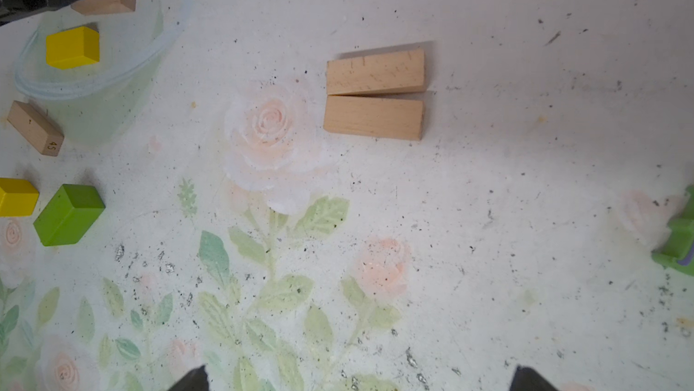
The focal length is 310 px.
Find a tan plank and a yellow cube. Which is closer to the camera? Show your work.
Tan plank: at (388, 72), depth ≈ 22.4 cm
Yellow cube: at (72, 46), depth ≈ 32.5 cm
Compare the depths: 22.4 < 32.5
Closer: tan plank
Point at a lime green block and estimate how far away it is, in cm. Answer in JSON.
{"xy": [76, 207], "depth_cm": 30.8}
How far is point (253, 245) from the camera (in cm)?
27.7
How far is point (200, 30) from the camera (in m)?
0.293
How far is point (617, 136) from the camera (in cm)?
19.6
